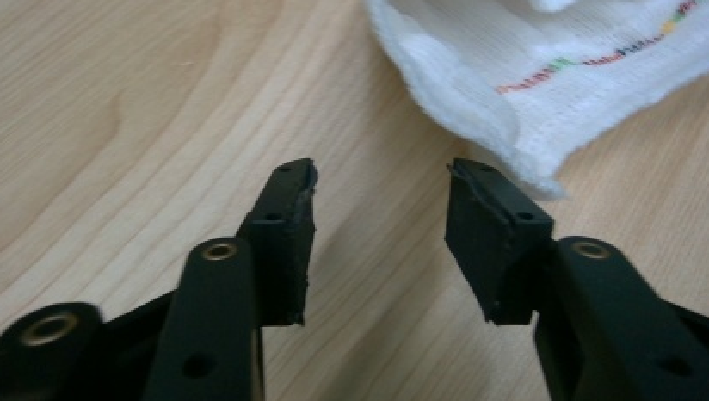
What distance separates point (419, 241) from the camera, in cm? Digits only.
11.9
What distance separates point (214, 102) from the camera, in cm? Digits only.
13.8
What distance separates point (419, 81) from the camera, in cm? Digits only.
11.4
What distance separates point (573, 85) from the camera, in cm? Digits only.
13.7
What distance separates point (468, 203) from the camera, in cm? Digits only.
9.0
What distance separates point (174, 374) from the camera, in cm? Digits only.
4.9
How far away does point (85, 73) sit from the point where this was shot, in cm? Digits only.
14.4
